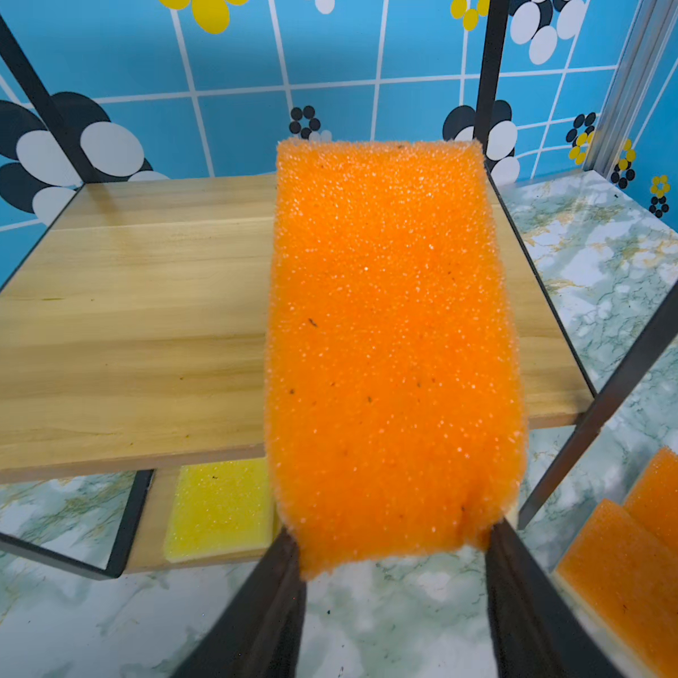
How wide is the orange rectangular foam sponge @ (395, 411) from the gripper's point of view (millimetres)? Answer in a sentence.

The orange rectangular foam sponge @ (395, 411) has a width of 67 millimetres.

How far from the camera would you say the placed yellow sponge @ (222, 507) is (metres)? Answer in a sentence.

In this image, the depth of the placed yellow sponge @ (222, 507) is roughly 0.270 metres.

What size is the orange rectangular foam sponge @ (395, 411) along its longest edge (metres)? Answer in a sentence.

Judging from the image, the orange rectangular foam sponge @ (395, 411) is about 0.112 metres long.

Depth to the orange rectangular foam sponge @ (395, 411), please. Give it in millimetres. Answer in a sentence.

Measured from the camera, the orange rectangular foam sponge @ (395, 411) is 93 millimetres away.

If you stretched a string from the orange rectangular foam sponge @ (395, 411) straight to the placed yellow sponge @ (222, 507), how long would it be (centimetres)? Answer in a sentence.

The estimated distance from the placed yellow sponge @ (222, 507) to the orange rectangular foam sponge @ (395, 411) is 24.0 centimetres.

